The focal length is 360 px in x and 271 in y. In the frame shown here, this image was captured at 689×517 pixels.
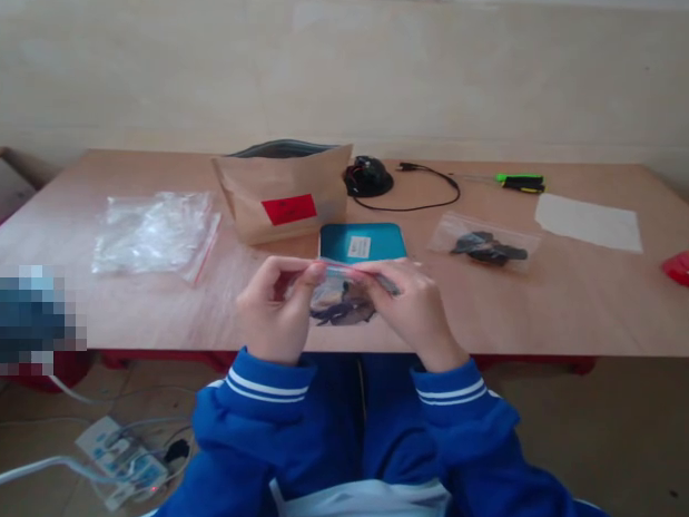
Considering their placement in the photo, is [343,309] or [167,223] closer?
[343,309]

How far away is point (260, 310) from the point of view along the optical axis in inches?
11.32

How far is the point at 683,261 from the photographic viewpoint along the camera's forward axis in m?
0.511

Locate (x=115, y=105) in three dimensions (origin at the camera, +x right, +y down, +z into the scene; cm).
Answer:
(-42.7, -37.9, 62.6)

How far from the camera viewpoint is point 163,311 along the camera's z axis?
1.656 feet

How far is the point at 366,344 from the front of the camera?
487mm

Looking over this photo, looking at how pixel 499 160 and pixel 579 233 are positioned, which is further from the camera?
pixel 499 160

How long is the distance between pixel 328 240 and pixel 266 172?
0.658 ft

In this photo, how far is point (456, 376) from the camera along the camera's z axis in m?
0.321

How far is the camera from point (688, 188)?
2.516 ft

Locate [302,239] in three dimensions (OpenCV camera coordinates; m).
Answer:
(-0.065, -0.042, 0.566)

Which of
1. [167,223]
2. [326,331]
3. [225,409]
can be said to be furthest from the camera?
[167,223]

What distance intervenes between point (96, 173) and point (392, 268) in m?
0.667

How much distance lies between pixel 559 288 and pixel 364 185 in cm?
39.5

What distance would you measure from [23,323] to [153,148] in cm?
48.2

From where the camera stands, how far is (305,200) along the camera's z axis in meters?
0.479

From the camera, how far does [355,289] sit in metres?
0.358

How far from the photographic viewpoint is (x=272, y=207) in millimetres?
474

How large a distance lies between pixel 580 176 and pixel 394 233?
47.2 cm

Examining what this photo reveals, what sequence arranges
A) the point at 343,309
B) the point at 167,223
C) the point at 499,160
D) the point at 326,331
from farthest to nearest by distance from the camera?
the point at 499,160, the point at 167,223, the point at 326,331, the point at 343,309

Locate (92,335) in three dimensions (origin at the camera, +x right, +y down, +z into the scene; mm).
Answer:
(-321, 126, 497)

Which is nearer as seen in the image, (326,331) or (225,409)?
(225,409)

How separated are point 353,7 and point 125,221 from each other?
56.5 centimetres
